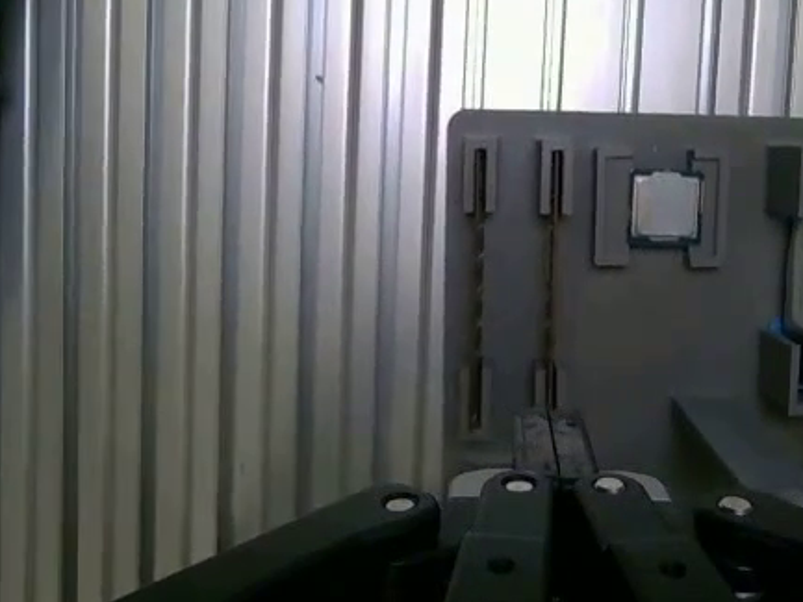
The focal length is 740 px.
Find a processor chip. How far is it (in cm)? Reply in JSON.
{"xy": [661, 206], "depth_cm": 35.5}
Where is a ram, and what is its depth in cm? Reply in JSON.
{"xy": [548, 308], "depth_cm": 36.7}
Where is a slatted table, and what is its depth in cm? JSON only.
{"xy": [236, 273], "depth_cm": 36.8}
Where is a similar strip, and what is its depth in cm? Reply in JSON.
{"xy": [477, 288], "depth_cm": 36.6}
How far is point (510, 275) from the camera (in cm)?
36.6
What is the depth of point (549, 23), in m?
0.366
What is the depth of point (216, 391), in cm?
37.0
